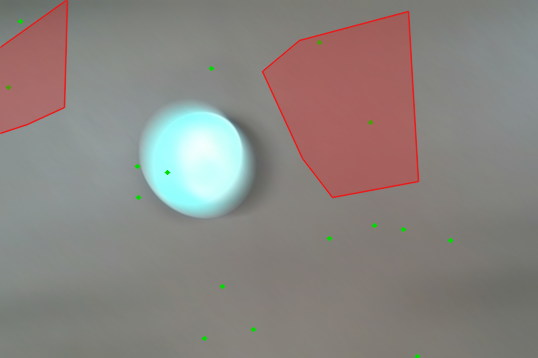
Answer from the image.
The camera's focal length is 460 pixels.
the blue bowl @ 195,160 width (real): 12.4 centimeters
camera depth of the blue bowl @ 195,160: 56.1 centimeters
